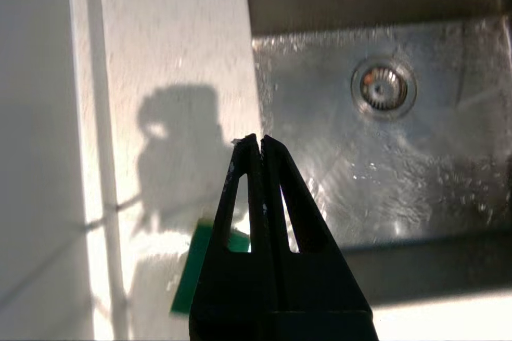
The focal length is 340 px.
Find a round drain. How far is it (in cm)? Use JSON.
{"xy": [382, 83], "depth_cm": 61.6}
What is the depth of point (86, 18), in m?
0.323
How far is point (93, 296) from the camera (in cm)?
28.2
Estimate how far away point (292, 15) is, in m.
0.519
